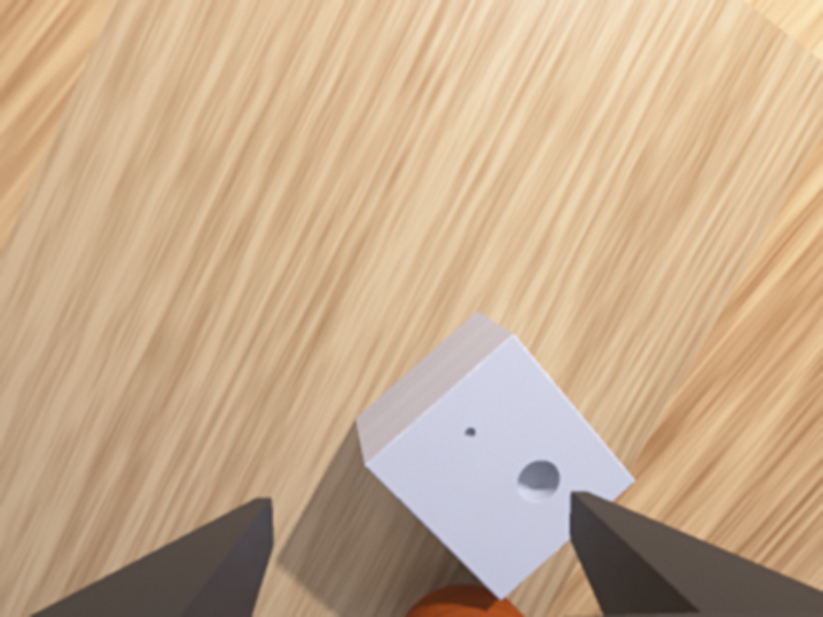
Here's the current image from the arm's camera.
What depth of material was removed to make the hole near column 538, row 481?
0.010 meters

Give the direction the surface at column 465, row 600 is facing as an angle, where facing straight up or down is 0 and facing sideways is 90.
85 deg

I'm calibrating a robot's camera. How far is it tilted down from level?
76 deg

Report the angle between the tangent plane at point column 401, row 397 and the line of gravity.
0 deg

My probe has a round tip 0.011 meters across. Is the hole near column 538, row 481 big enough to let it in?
yep

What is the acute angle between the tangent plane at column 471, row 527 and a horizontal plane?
0 deg

